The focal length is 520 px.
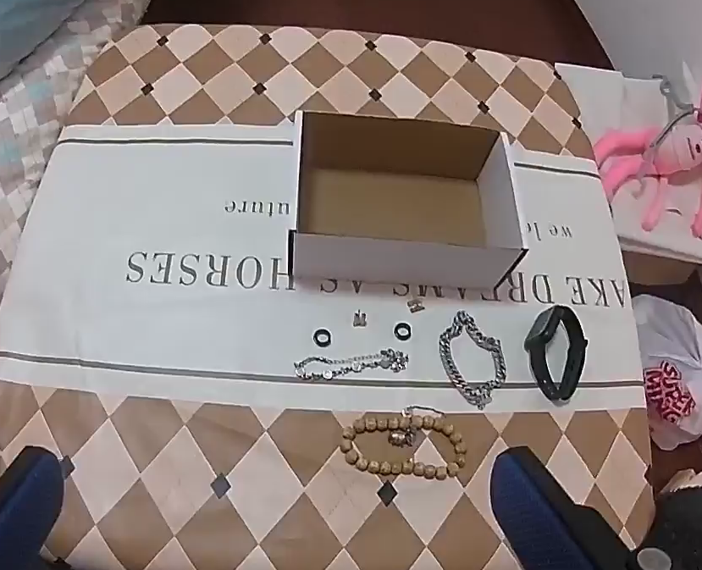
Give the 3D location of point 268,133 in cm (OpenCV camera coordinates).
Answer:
(-7.8, -14.7, 48.5)

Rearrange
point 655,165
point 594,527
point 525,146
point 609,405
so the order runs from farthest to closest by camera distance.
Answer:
point 655,165 → point 525,146 → point 609,405 → point 594,527

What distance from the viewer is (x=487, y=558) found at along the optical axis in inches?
13.53

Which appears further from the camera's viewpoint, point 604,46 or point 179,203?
point 604,46

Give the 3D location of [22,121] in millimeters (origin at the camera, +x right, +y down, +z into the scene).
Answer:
(-328, -172, 433)

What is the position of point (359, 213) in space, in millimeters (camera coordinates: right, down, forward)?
(8, -62, 454)

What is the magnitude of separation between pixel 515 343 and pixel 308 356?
0.570 feet

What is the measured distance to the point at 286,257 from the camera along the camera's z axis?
0.42 m

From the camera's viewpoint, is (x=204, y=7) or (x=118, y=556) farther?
(x=204, y=7)

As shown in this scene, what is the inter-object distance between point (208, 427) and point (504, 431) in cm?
22.8

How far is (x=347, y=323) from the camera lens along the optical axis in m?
0.41

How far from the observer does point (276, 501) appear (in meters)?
0.34

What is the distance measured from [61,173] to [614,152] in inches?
35.45

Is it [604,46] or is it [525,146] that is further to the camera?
[604,46]

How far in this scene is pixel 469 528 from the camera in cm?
35.3

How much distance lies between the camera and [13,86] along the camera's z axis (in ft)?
1.45

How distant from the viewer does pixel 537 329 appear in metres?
0.41

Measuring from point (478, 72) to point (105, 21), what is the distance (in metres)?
0.47

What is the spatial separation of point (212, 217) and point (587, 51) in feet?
4.49

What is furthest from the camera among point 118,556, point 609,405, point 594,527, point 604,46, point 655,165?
point 604,46

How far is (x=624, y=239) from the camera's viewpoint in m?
0.80

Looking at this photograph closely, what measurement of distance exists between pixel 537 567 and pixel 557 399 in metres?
0.34

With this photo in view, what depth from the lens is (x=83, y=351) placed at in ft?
1.21
